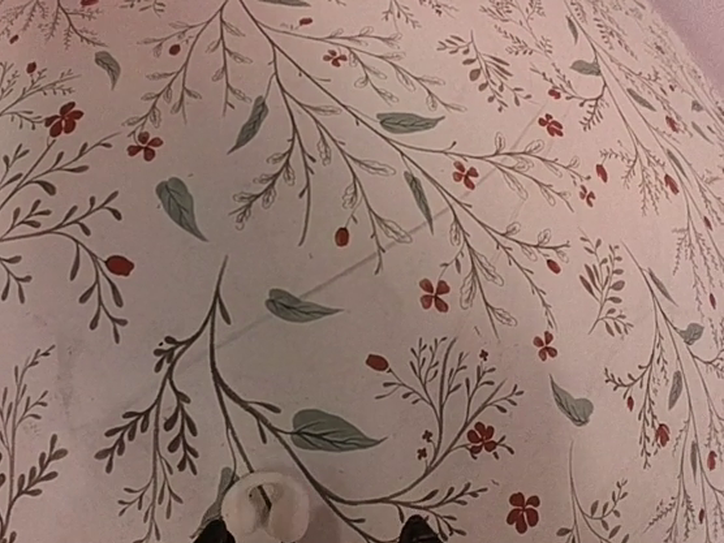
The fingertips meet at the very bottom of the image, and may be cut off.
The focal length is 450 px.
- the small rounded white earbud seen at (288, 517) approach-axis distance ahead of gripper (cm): 3.2
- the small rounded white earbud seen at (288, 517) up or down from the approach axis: down
